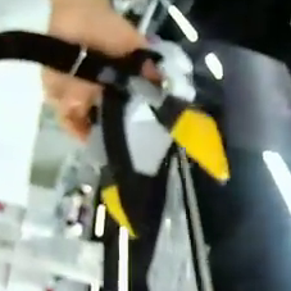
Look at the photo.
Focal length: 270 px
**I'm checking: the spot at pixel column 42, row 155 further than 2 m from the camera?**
yep

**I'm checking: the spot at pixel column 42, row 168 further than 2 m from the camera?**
yep

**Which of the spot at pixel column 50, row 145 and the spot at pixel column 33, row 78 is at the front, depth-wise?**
the spot at pixel column 33, row 78

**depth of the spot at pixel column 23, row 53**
0.20 m

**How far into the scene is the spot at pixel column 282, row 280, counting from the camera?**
2.14 m

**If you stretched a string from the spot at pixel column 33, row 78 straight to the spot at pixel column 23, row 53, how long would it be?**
0.31 m

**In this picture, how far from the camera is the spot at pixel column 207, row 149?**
0.19 m

